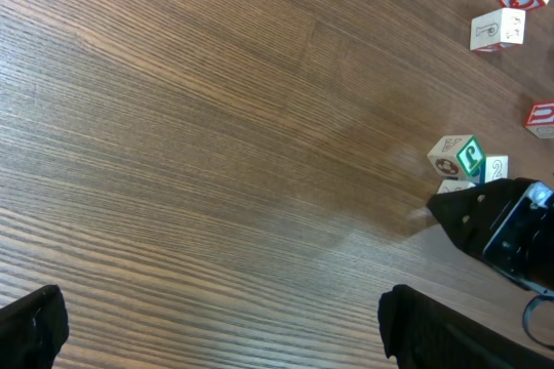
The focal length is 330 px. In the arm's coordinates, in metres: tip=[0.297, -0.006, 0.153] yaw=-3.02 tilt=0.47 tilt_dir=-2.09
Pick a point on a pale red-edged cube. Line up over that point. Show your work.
Pale red-edged cube: at (541, 119)
Going straight down, the gripper lands at: (162, 210)
Gap right in the image: about 0.402 m
Gap up in the image: about 0.085 m
Image right, in the arm's axes = (cos(yaw), sin(yaw)) = (cos(-3.02), sin(-3.02)) = (-0.993, -0.121)
Image up, in the arm's axes = (-sin(yaw), cos(yaw)) = (0.121, -0.993)
Move = gap right * image right + gap up * image up = 0.402 * (-0.993, -0.121) + 0.085 * (0.121, -0.993) = (-0.389, -0.133) m
Goal = tip + move = (0.297, -0.006) + (-0.389, -0.133) = (-0.092, -0.139) m
Distance to move = sqrt((-0.389)^2 + (-0.133)^2) = 0.411 m
Lined up before moving (within 0.02 m)? 0.411 >= 0.02, so no
